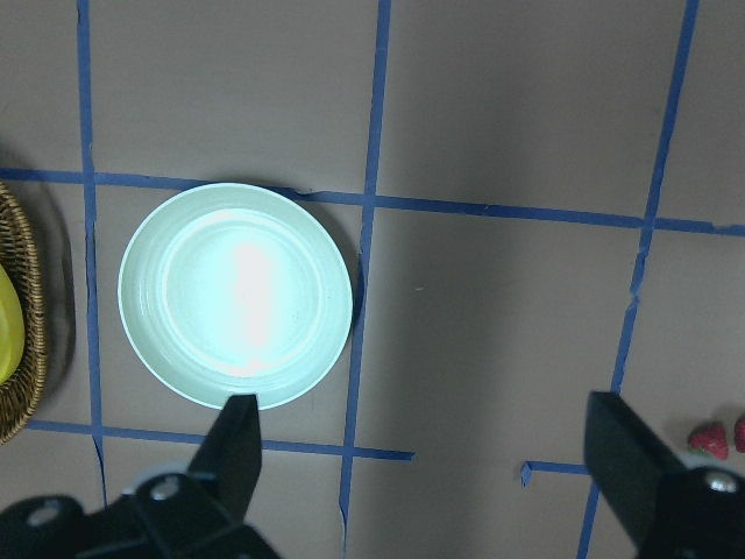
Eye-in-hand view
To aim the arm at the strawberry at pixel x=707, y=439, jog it 276 millimetres to the right and 174 millimetres down.
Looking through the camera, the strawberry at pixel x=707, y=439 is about 491 millimetres away.
